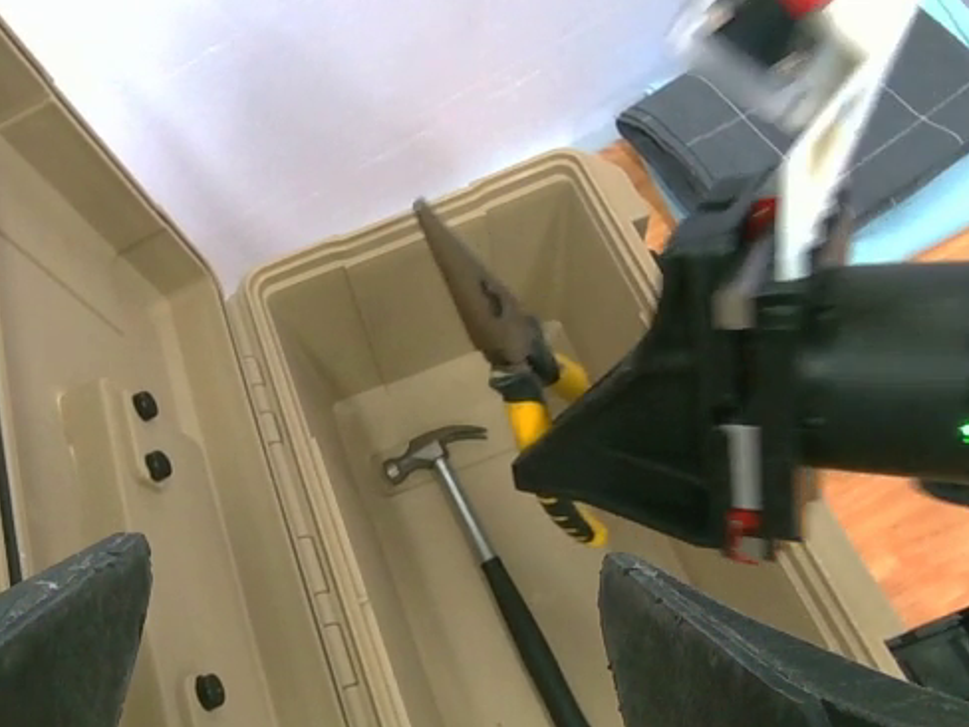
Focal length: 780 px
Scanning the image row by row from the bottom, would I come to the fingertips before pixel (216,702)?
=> No.
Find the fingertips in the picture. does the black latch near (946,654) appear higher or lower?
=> In the picture, the black latch near (946,654) appears lower than the fingertips.
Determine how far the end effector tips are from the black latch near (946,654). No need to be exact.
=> It's 37 centimetres.
